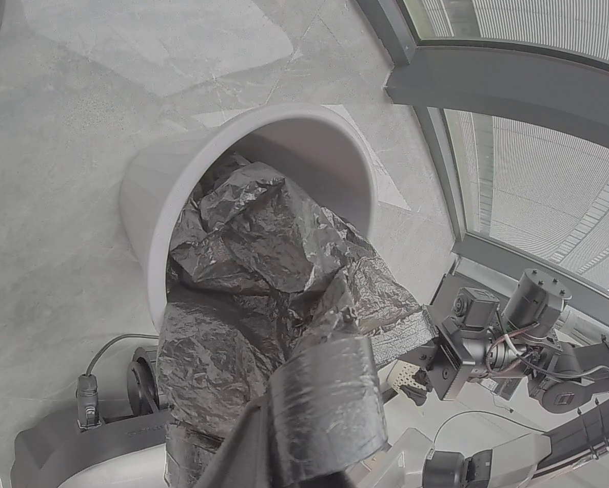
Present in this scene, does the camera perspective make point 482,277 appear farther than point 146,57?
Yes

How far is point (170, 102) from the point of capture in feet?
0.955

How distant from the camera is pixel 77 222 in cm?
25.6

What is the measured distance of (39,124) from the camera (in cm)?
19.0

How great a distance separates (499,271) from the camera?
58.06 inches

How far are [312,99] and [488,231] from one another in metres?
1.467

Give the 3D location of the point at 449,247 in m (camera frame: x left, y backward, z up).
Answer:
(-0.912, -1.587, -0.011)

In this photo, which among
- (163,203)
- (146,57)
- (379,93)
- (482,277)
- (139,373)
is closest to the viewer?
(163,203)

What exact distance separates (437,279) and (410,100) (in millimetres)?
1387

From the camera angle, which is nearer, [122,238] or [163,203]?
[163,203]

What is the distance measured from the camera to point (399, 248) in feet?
3.195

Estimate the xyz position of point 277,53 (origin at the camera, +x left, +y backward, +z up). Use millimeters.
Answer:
(35, -367, 297)

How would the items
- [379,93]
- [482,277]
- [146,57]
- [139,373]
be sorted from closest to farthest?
[146,57], [139,373], [379,93], [482,277]

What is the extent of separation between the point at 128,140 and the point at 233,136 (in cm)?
23.5

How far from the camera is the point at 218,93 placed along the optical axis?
33.0cm

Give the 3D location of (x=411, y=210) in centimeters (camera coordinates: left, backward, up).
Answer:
(-38.1, -92.7, 11.9)

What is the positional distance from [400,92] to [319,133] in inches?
19.67

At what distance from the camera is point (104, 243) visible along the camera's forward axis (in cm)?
28.9

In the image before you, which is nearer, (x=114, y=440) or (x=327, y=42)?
(x=114, y=440)

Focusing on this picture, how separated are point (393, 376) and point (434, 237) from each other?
1.116 m

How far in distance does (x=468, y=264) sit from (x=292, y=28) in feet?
6.285

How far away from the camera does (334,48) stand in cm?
43.7

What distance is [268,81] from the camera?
377 mm
